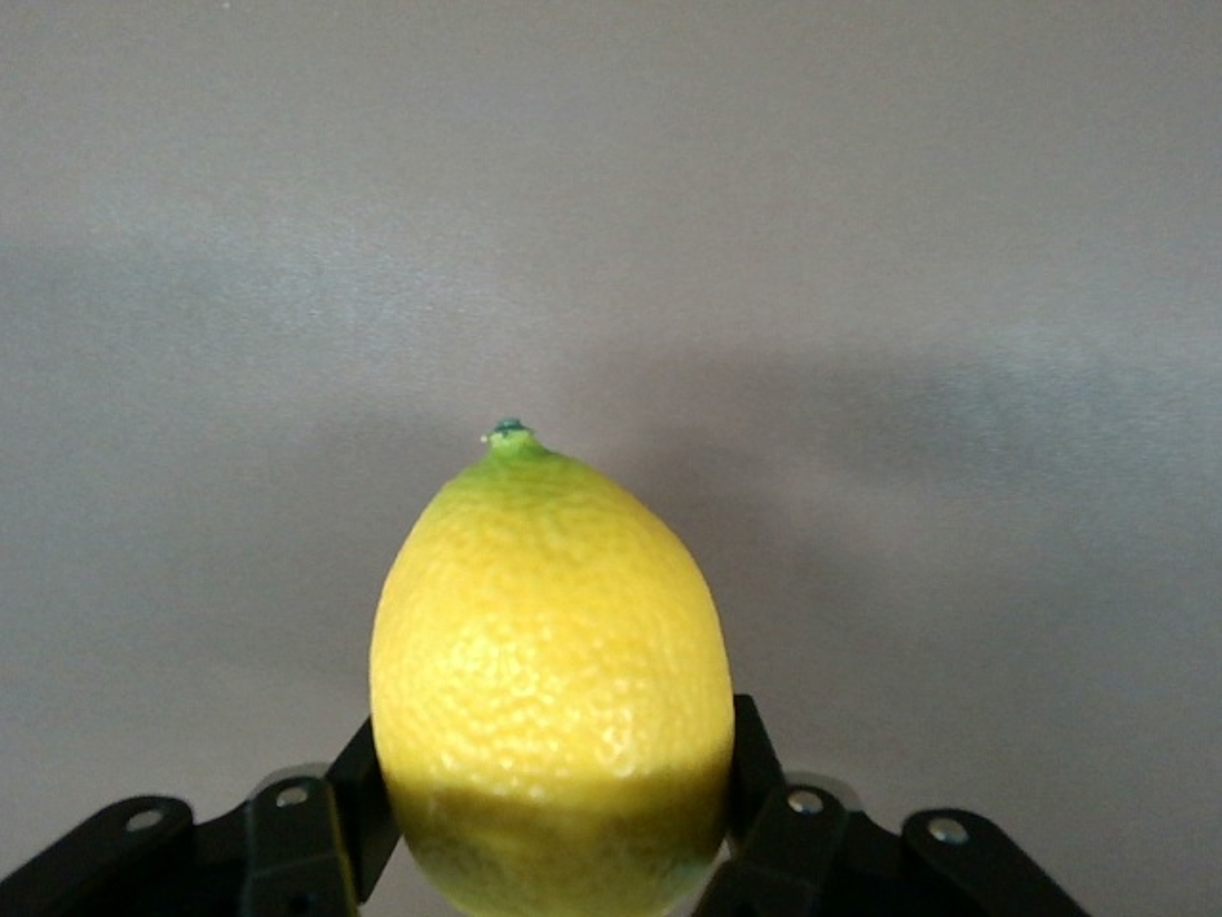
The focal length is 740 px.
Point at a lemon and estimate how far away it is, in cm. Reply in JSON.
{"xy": [554, 705], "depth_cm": 11.0}
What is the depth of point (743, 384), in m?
0.20
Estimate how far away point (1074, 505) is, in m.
0.20
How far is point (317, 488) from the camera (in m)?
0.21
